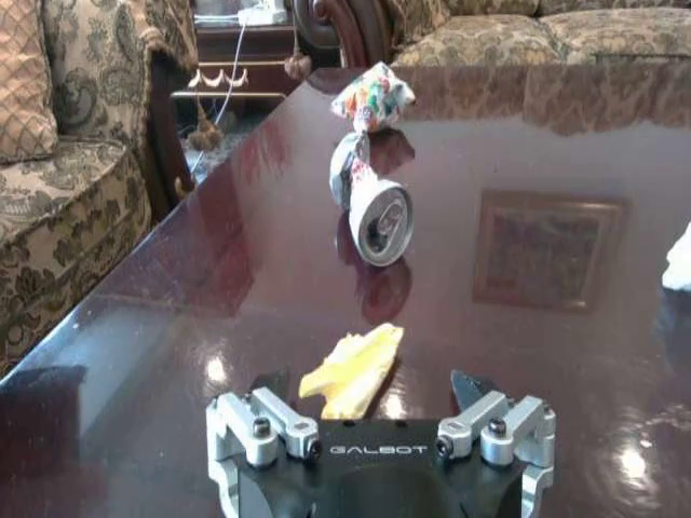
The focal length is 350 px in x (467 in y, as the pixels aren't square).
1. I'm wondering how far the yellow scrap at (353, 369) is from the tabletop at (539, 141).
Roughly 0.367 meters.
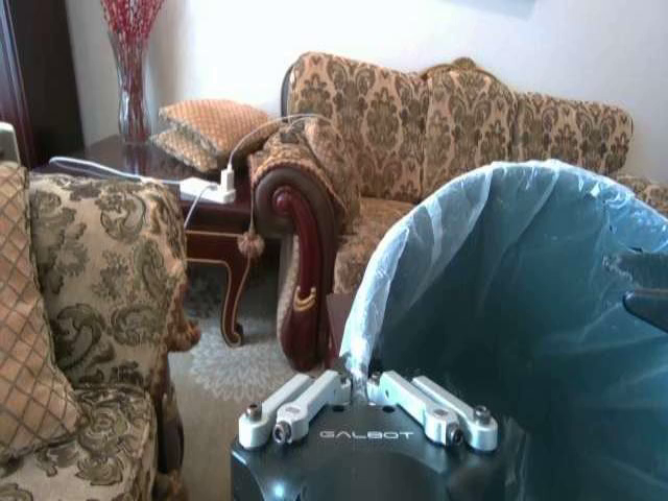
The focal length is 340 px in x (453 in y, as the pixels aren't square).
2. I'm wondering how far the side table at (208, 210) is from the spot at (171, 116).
Roughly 0.497 meters.
